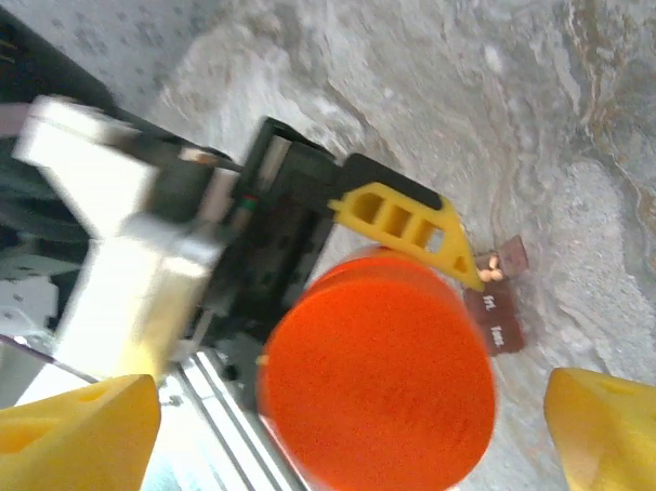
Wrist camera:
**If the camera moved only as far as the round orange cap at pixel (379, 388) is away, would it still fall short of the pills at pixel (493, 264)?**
yes

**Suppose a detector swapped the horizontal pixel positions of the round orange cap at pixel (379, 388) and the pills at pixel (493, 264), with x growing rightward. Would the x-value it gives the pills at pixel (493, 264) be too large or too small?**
too small

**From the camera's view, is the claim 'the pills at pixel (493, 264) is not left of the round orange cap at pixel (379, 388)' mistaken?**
no

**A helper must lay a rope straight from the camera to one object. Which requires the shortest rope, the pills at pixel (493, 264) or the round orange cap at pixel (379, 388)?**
the round orange cap

